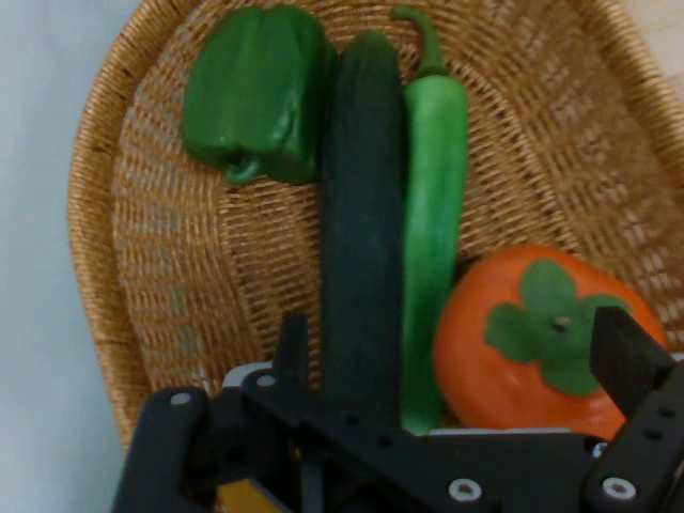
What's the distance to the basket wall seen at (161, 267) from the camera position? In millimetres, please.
About 331 millimetres
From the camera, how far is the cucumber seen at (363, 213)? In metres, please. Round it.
About 0.28 metres
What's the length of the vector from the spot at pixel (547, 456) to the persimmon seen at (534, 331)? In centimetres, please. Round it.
About 13 centimetres
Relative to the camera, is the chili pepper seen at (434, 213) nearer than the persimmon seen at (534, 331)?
No
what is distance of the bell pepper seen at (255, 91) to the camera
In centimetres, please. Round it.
About 29 centimetres
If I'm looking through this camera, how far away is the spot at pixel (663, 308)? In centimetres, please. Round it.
About 28 centimetres
